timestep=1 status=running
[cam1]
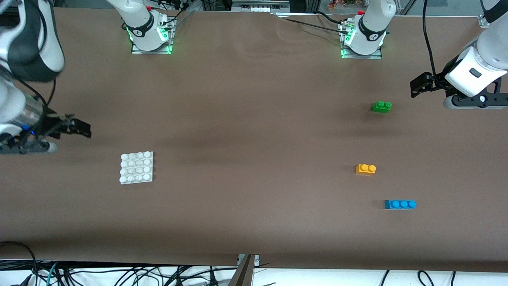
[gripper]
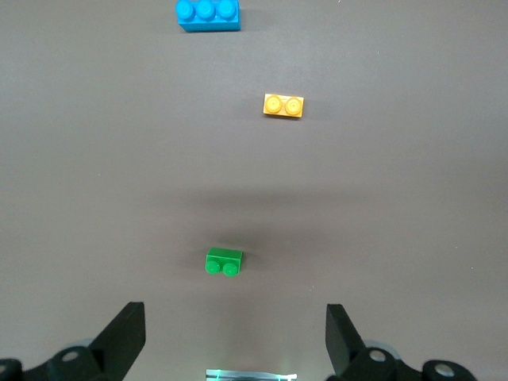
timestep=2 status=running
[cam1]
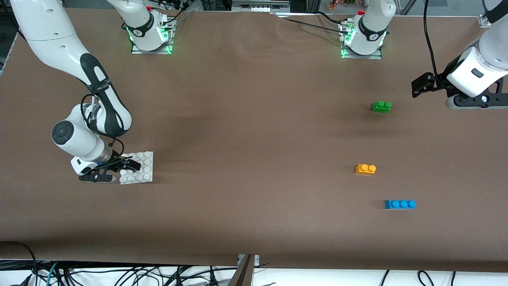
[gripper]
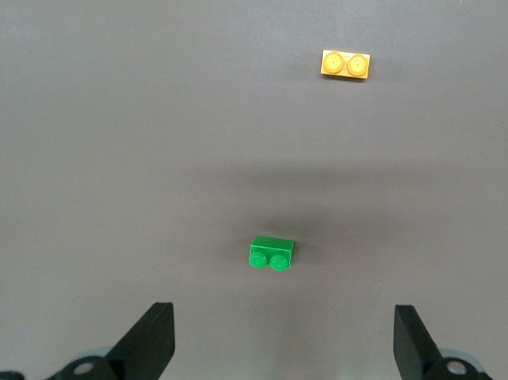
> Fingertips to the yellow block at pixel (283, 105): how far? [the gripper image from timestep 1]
15.8 inches
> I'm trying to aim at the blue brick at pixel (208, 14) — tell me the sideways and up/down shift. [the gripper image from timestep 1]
Left: 2.4 inches, up: 11.9 inches
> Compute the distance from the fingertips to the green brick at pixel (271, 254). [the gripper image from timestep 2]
15.8 inches
